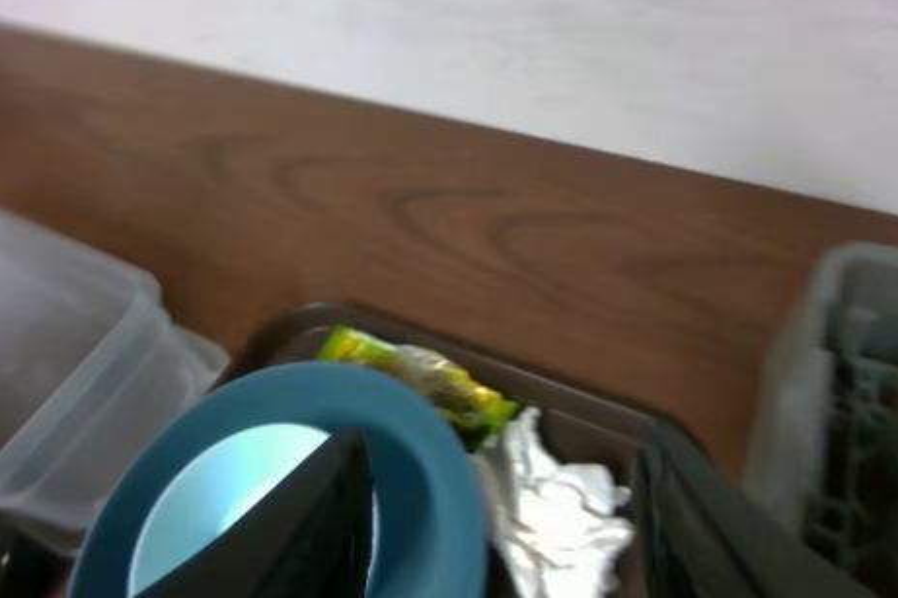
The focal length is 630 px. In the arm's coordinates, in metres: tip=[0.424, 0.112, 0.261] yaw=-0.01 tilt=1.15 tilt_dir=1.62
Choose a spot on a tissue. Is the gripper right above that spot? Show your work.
Tissue: at (560, 532)
Spot straight below the gripper: below the image
Offset right in the image ≈ 0.004 m
Offset up in the image ≈ 0.060 m
Image right, in the arm's axes = (cos(yaw), sin(yaw)) = (cos(-0.01), sin(-0.01)) = (1.000, -0.010)
Image up, in the arm's axes = (-sin(yaw), cos(yaw)) = (0.010, 1.000)
Move = offset right × image right + offset up × image up = 0.004 × (1.000, -0.010) + 0.060 × (0.010, 1.000) = (0.005, 0.060) m
Target = tip + move = (0.424, 0.112) + (0.005, 0.060) = (0.429, 0.172) m
Length of the move = √(0.005² + 0.060²) = 0.060 m
Lined up (within 0.02 m)? 0.060 ≥ 0.02, so no
